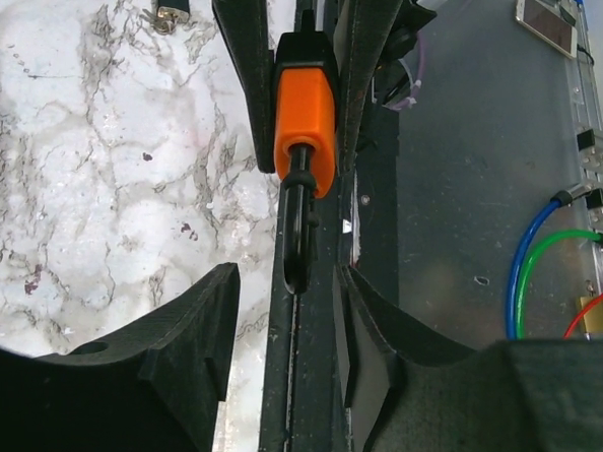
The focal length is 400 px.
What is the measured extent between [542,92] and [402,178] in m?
0.377

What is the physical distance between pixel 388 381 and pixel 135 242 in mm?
345

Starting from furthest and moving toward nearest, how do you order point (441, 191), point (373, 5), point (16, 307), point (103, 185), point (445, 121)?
point (445, 121) → point (441, 191) → point (103, 185) → point (16, 307) → point (373, 5)

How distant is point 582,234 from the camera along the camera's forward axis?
61.7 cm

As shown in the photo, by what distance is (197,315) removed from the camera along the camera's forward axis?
3.77 inches

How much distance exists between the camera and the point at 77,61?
38.4 cm

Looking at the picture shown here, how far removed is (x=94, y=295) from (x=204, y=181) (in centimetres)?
14.7

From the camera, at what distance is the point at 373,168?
493 millimetres

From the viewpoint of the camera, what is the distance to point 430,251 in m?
0.500

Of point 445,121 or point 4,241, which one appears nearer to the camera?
point 4,241

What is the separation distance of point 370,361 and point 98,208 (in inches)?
13.57

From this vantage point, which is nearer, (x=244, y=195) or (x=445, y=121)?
(x=244, y=195)

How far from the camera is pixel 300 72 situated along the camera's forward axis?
12.7 centimetres

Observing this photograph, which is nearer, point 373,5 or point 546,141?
point 373,5

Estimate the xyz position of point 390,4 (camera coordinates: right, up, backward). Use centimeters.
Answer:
(2.7, 6.8, -12.1)

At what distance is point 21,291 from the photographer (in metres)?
0.323

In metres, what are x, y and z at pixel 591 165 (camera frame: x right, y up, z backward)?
(0.506, 0.106, -0.684)

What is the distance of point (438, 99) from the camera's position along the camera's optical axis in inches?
22.45

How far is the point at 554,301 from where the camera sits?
56.7 centimetres

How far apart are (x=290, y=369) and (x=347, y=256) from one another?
13.7cm

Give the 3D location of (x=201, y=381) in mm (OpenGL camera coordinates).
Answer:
(-25, -39, -100)

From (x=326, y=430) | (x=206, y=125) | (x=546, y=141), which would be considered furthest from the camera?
(x=546, y=141)

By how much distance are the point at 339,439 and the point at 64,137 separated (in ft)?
1.287
